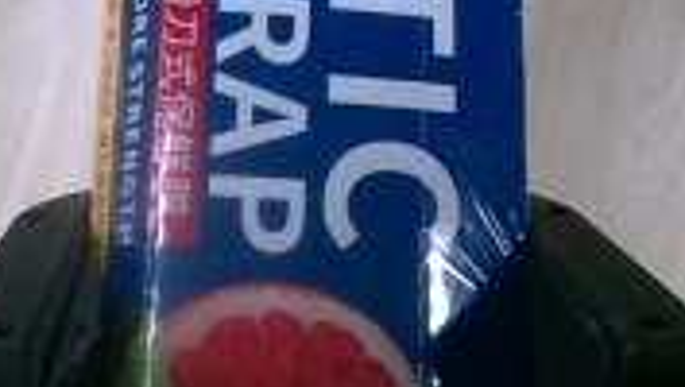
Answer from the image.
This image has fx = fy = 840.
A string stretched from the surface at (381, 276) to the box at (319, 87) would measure 0.8 inches.
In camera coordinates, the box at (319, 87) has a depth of 3.4 inches.
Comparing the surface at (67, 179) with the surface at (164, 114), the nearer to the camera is the surface at (164, 114).
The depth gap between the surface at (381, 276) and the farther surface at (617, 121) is 6.2 inches.
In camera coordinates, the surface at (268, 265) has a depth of 3.2 inches.
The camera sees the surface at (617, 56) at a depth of 9.5 inches.
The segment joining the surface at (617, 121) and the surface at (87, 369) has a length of 7.7 inches.
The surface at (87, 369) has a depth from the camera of 3.0 inches.
